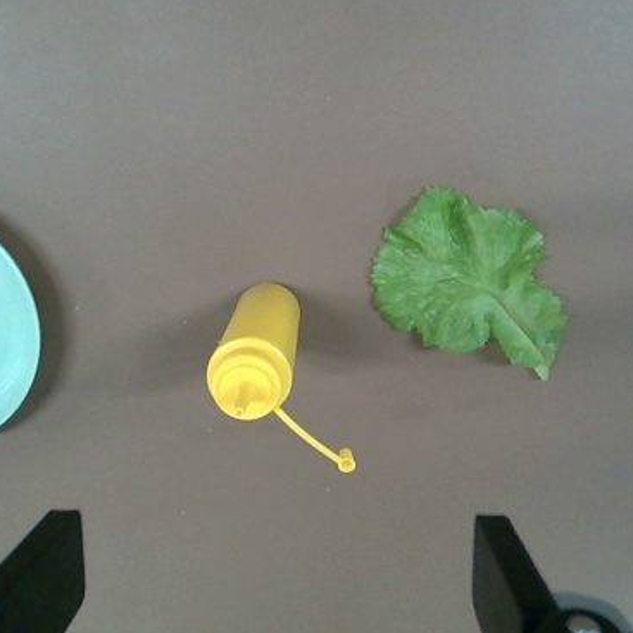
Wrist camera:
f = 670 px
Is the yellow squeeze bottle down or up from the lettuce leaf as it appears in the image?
down

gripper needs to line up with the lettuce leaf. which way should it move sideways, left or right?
right

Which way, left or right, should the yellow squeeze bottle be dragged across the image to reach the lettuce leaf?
right

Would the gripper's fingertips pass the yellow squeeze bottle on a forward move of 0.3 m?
yep

